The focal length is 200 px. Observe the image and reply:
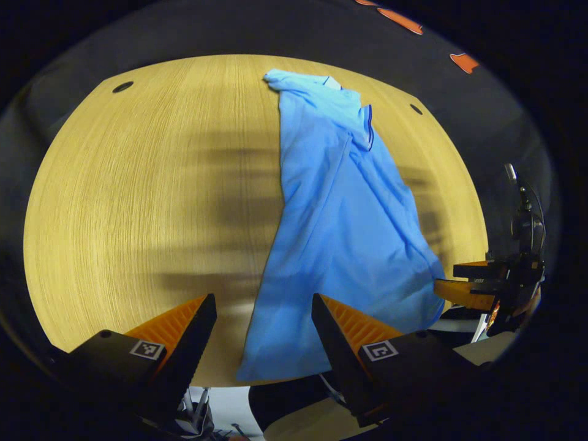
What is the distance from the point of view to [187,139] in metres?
0.212

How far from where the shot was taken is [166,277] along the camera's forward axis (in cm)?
15.9

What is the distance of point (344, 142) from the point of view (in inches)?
10.02

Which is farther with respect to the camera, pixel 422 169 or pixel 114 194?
pixel 422 169

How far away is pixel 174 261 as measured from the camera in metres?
0.166

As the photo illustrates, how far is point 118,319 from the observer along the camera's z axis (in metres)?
0.126

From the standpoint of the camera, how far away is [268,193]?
0.210 metres

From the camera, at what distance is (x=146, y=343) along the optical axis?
0.172ft

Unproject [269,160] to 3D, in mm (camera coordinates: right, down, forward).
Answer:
(-28, -82, 226)

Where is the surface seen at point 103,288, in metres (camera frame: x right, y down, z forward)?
(-0.217, 0.091, 0.132)

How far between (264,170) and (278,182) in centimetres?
2.4

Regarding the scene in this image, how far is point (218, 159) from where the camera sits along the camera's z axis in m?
0.211

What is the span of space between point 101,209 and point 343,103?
416 millimetres

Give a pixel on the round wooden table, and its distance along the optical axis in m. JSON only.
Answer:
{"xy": [136, 202], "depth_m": 0.172}

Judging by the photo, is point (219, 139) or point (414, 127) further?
point (414, 127)

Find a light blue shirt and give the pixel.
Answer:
(339, 233)

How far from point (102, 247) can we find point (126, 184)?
0.311 feet

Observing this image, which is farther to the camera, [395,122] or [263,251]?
[395,122]

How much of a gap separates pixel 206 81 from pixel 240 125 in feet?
0.658
